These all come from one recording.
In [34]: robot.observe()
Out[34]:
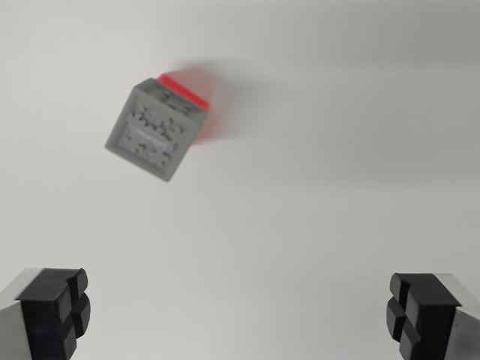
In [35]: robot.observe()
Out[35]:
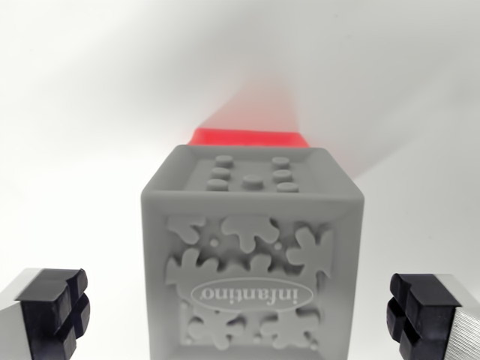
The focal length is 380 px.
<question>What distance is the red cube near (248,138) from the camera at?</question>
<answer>185 mm</answer>
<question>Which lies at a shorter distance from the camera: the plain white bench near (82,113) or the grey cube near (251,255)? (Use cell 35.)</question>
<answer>The grey cube</answer>
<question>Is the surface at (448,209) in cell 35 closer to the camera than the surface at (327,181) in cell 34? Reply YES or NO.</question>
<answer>YES</answer>
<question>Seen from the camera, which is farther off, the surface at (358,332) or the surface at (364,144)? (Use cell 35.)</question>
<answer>The surface at (358,332)</answer>
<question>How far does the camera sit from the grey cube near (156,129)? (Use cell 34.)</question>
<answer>287 mm</answer>
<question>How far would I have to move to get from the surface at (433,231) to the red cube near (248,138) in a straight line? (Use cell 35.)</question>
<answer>116 mm</answer>
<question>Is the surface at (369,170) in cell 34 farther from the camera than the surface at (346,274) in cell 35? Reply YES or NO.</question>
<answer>YES</answer>
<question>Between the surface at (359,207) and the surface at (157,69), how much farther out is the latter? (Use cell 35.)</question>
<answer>91 mm</answer>
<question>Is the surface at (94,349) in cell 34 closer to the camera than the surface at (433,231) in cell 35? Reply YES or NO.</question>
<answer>NO</answer>
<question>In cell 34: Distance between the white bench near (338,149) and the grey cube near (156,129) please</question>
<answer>198 mm</answer>
